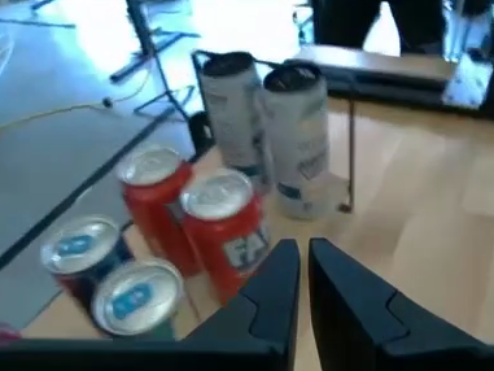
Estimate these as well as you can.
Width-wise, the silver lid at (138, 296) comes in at 5.1 centimetres.
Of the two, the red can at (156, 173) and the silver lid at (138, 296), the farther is the red can.
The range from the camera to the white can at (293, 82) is 36.0 centimetres.
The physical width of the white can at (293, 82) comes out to 5.2 centimetres.
